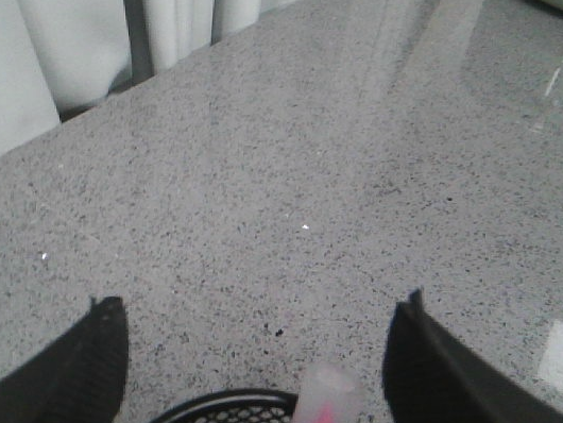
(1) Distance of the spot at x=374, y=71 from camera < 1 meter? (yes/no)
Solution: yes
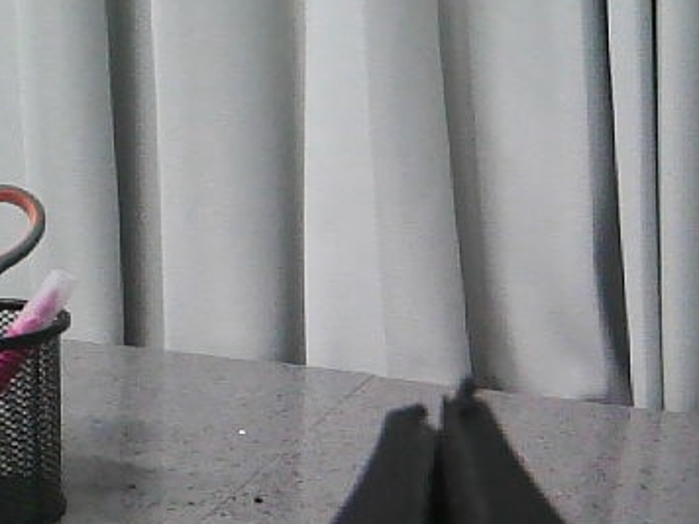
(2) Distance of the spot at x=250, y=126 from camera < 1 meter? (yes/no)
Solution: yes
